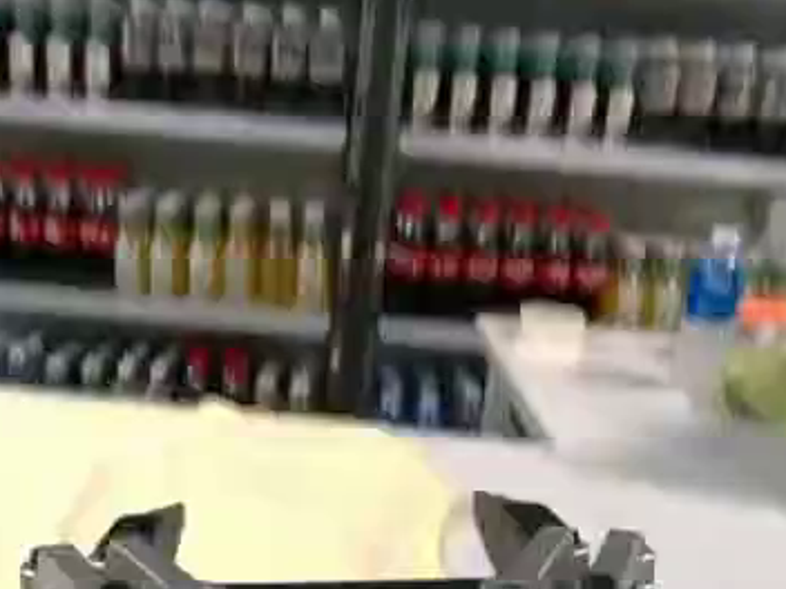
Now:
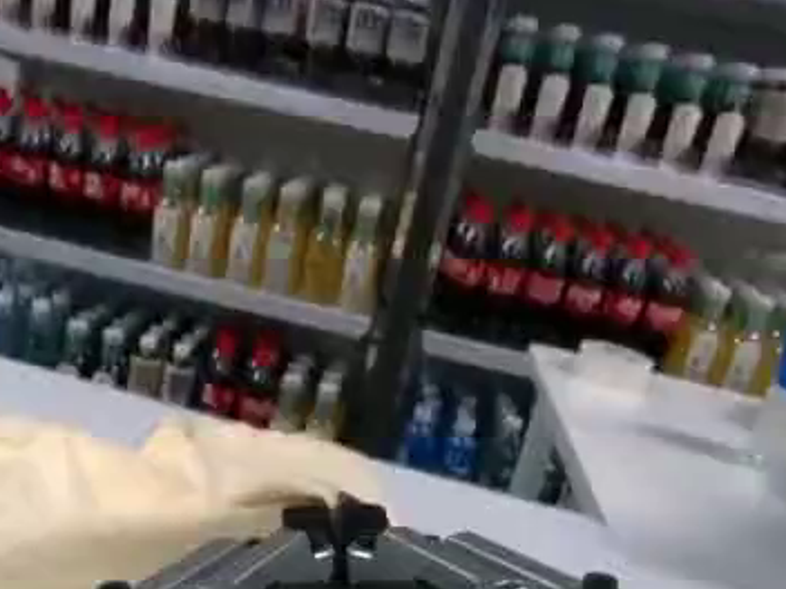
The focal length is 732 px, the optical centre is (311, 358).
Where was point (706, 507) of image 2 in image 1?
[641, 428]
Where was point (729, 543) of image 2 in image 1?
[661, 451]
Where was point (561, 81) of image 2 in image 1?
[470, 77]
